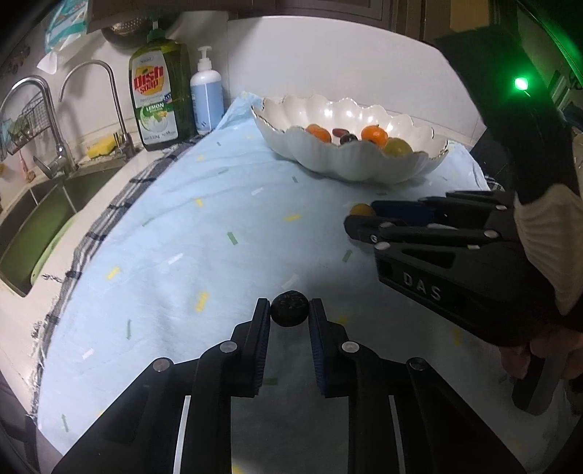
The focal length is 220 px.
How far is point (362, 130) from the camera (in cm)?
32.5
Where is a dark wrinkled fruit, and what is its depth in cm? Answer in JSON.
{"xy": [290, 309], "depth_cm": 11.6}
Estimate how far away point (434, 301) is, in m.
0.07
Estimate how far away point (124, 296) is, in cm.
14.0
